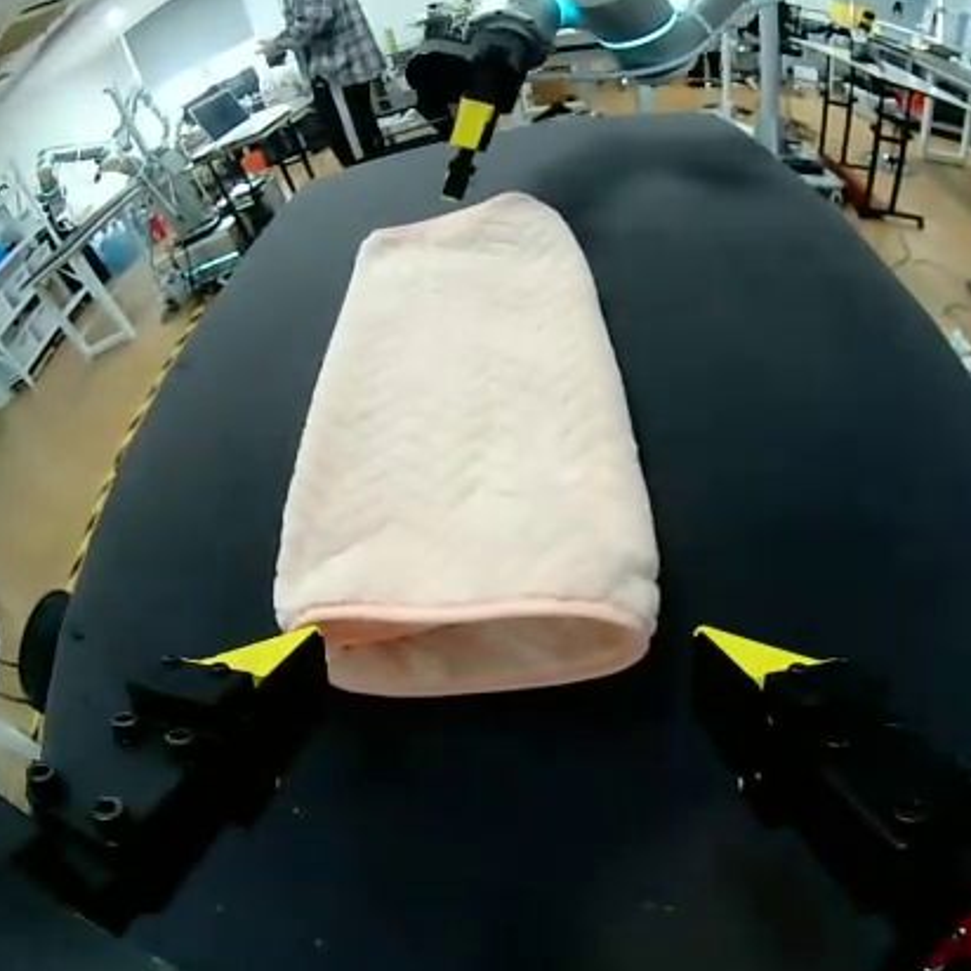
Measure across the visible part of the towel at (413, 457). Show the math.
Physical span ≈ 16.7 cm
Endpoints: (293, 476), (630, 423)
Span in the image = √((630 − 293)² + (476 − 423)²) = 341 px
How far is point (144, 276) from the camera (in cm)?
270.3
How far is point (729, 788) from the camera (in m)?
0.148
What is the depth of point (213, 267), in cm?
201.4
